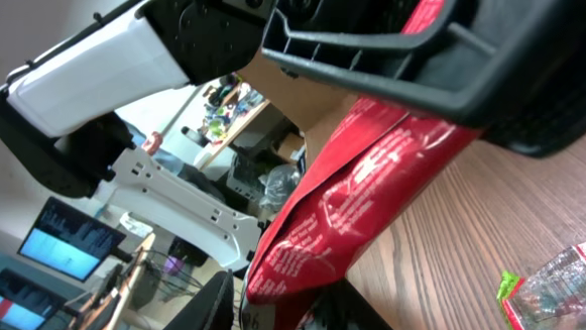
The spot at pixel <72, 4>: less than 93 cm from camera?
no
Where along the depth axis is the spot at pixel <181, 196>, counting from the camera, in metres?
It's about 0.371 m away.
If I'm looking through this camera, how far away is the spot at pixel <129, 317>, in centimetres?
The camera is 160.6 cm from the spot at pixel <129, 317>.
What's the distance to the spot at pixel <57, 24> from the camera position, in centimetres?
Somewhere near 223.2 cm.
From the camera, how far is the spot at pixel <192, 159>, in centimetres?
Roughly 251.5 cm from the viewpoint.
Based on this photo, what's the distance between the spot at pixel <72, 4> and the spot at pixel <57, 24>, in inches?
About 7.1 in, straight-line.
